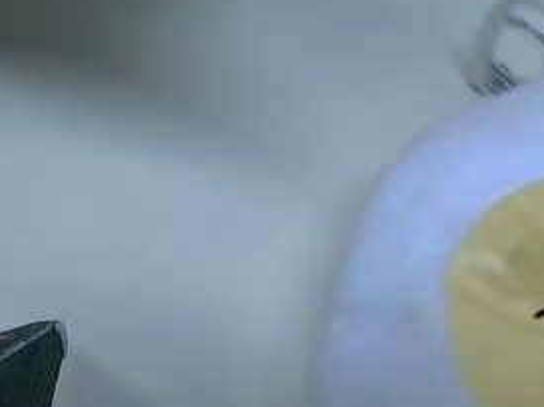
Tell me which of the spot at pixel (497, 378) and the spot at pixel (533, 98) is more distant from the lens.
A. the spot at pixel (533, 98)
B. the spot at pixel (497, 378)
A. the spot at pixel (533, 98)
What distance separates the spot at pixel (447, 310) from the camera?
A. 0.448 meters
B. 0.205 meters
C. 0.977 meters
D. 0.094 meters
D. 0.094 meters
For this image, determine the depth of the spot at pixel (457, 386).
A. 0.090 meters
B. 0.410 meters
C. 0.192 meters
A. 0.090 meters
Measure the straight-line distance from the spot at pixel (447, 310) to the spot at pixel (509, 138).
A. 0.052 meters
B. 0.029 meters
B. 0.029 meters
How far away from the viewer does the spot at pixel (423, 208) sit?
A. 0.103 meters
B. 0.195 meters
A. 0.103 meters
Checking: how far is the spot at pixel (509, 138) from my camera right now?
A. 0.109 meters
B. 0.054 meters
A. 0.109 meters
